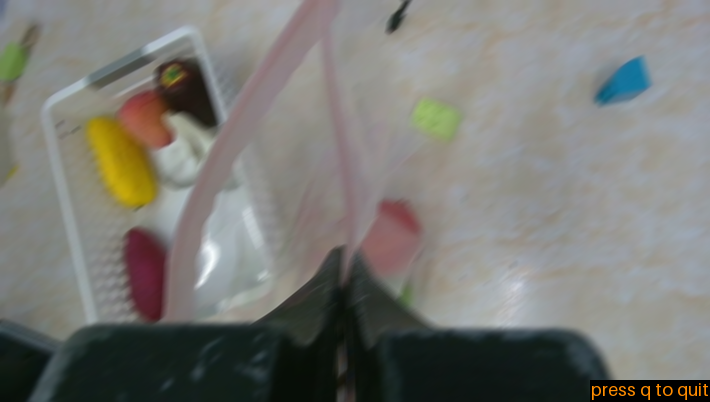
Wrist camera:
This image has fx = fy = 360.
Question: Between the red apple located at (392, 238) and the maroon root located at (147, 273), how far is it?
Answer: approximately 279 millimeters

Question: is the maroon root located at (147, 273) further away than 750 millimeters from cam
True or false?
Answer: false

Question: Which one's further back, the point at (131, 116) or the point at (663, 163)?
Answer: the point at (131, 116)

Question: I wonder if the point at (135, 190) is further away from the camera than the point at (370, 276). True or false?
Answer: true

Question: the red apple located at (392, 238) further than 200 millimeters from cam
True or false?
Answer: true

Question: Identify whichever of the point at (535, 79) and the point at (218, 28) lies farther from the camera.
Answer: the point at (218, 28)

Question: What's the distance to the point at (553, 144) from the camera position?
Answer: approximately 376 millimeters

